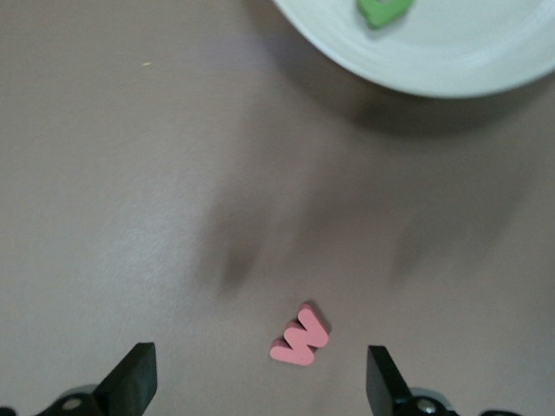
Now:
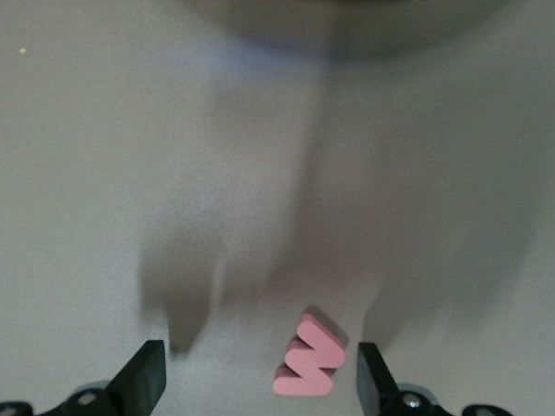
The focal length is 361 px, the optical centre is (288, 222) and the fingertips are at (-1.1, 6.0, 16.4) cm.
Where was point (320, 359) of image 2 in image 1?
[309, 338]
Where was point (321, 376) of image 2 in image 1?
[307, 351]
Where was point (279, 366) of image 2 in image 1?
[277, 338]
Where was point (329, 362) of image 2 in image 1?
[316, 342]
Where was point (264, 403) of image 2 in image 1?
[259, 363]
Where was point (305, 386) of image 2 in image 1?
[294, 356]
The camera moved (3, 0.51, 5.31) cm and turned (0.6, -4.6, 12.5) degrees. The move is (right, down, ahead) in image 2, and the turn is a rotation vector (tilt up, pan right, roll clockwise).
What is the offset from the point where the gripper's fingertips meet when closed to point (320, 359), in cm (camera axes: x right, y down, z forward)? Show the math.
Match in image 1: (309, 338)
Lens distortion: small
With the camera's turn undone = (309, 338) rotated by (-0.6, 4.6, -12.5) degrees = (364, 333)
Parallax in x = 364 - 320 = 44 px
Pixels from centre = 364 - 288 = 76 px
Depth = (focal length * move right - pixels from centre * move ahead) / parallax = (361 * 3 - 76 * 5.31) / 44 = (1083 - 403.56) / 44 = 679.44 / 44 = 15.4 cm
Right of the camera = (x - centre x) * depth / focal length = (320 - 288) * 15.4 / 361 = 1.4 cm
Down from the camera = (y - centre y) * depth / focal length = (359 - 222) * 15.4 / 361 = 5.8 cm
From the fingertips = (right, down, depth) - fingertips = (1.4, 5.8, 15.4) - (-1.1, 6.0, 16.4) = (2.5, -0.2, -1.0) cm
If I closed now, would that point be between the fingertips? maybe
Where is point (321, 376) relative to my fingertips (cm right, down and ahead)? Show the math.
Match in image 1: (307, 351)
Lens distortion: small
With the camera's turn undone = (307, 351) rotated by (-0.6, 4.6, -12.5) degrees = (365, 346)
Parallax in x = 365 - 321 = 44 px
Pixels from centre = 365 - 288 = 77 px
Depth = (focal length * move right - pixels from centre * move ahead) / parallax = (361 * 3 - 77 * 5.31) / 44 = (1083 - 408.87) / 44 = 674.13 / 44 = 15.3 cm
Right of the camera = (x - centre x) * depth / focal length = (321 - 288) * 15.3 / 361 = 1.4 cm
Down from the camera = (y - centre y) * depth / focal length = (376 - 222) * 15.3 / 361 = 6.5 cm
From the fingertips = (right, down, depth) - fingertips = (1.4, 6.5, 15.3) - (-1.1, 6.0, 16.4) = (2.5, 0.5, -1.1) cm
If I closed now, would that point be between the fingertips? maybe
